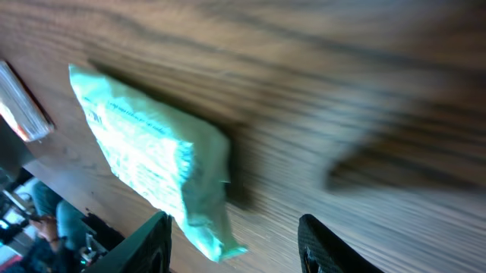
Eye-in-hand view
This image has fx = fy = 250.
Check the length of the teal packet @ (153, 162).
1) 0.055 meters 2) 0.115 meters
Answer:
2
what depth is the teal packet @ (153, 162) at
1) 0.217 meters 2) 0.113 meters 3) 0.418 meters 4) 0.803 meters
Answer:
2
